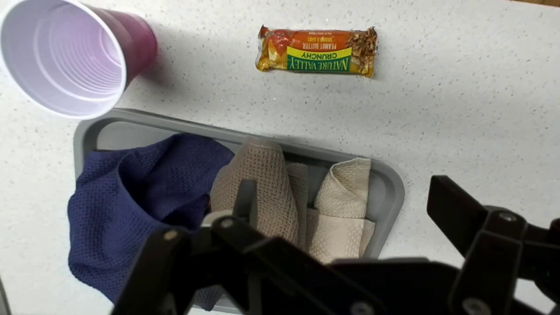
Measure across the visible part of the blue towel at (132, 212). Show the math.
True size ~ 20.0 cm
Opposite edges: (96, 288), (169, 137)
Size in pixels = sqrt((169 - 96)**2 + (288 - 137)**2) = 168 px
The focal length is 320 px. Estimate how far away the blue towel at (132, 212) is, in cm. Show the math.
Distance = focal length * true size / size in pixels = 320 * 20.0 / 168 = 38.1 cm
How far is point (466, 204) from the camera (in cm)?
12.7
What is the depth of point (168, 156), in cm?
39.4
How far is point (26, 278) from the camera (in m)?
0.492
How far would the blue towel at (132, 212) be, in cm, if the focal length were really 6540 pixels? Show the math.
Distance = focal length * true size / size in pixels = 6540 * 20.0 / 168 = 778.6 cm
